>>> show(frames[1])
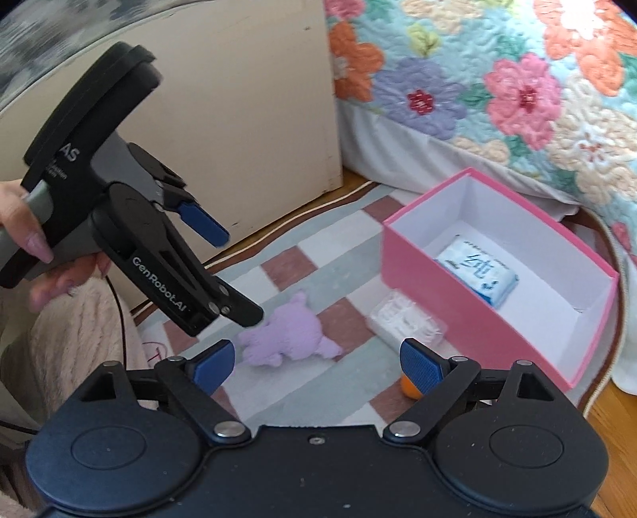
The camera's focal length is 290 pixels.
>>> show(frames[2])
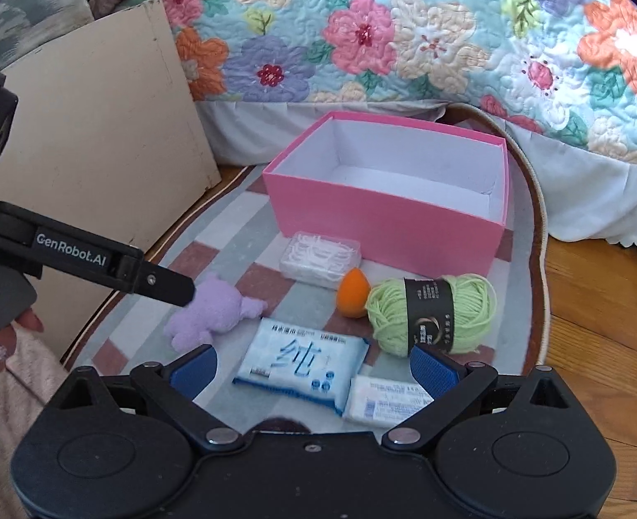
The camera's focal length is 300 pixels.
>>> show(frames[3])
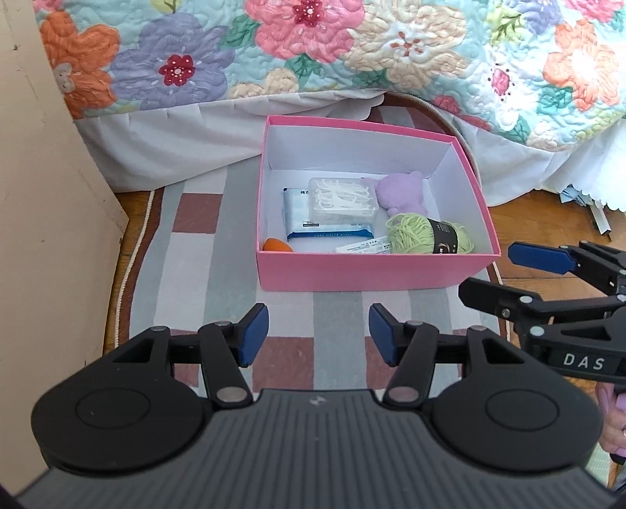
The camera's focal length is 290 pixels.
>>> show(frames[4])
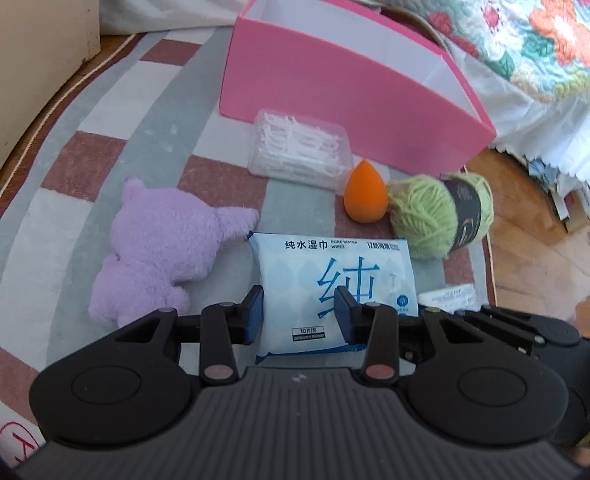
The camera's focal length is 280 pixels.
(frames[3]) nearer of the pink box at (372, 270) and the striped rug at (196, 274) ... The pink box
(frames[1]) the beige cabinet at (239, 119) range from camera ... 362 mm
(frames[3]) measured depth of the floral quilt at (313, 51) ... 339 mm
